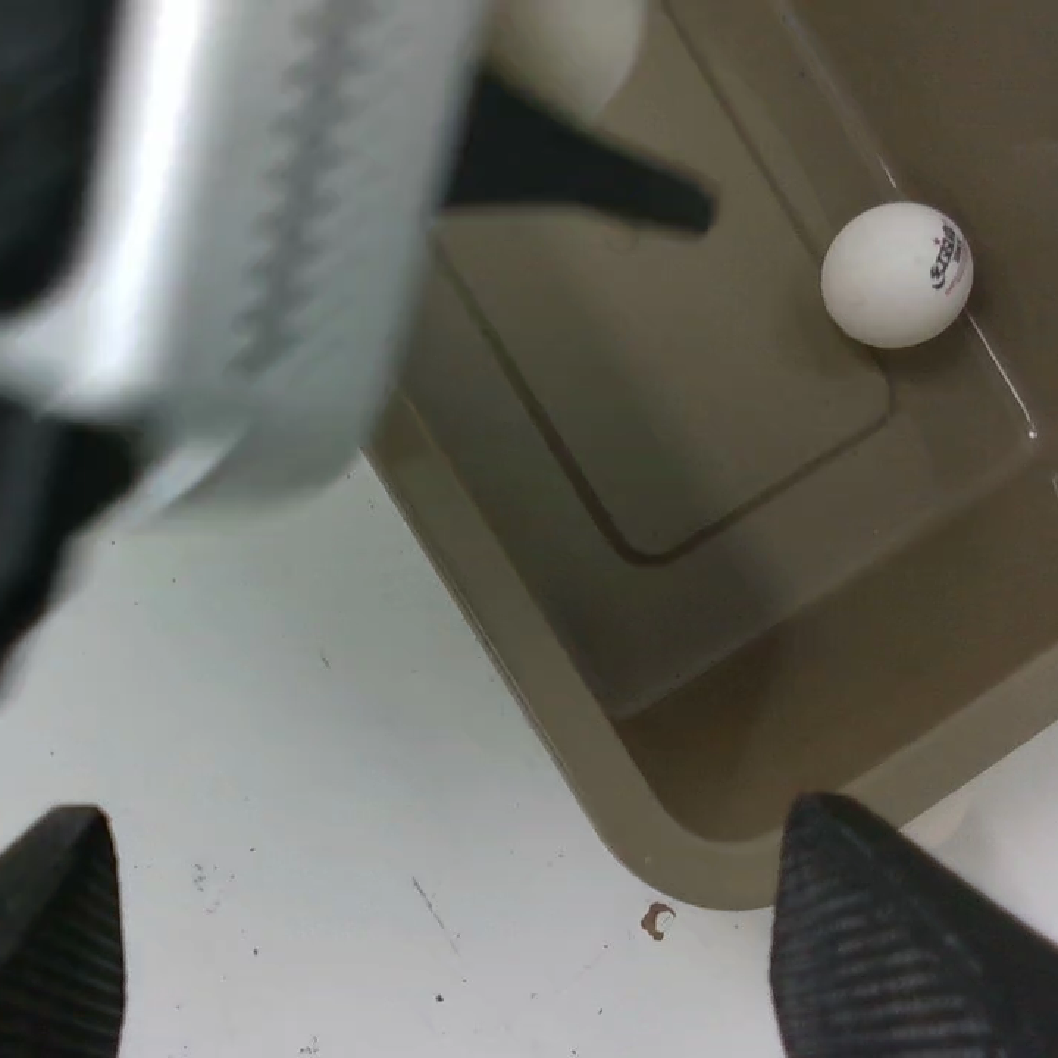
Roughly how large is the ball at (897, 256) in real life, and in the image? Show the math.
Physical size ~ 3.8 cm
Opposite edges: (897, 203), (897, 347)
Size in the image = 347 - 203 = 144 px
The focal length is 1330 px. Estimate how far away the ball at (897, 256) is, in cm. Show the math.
Depth = focal length * physical size / size in the image = 1330 * 3.8 / 144 = 35.1 cm
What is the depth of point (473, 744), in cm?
36.5
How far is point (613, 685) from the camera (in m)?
0.368
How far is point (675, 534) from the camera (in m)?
0.377
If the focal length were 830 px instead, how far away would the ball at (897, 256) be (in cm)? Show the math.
Depth = focal length * physical size / size in the image = 830 * 3.8 / 144 = 21.9 cm
